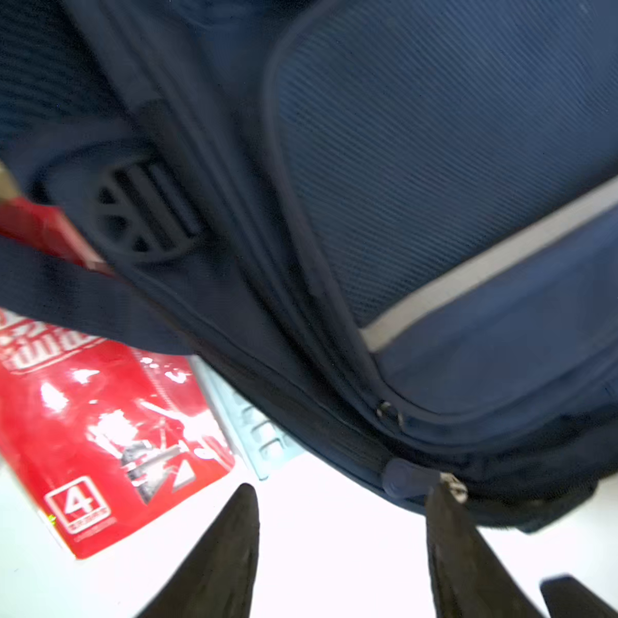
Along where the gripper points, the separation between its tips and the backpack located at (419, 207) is 2.9 inches.
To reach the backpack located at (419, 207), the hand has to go right.
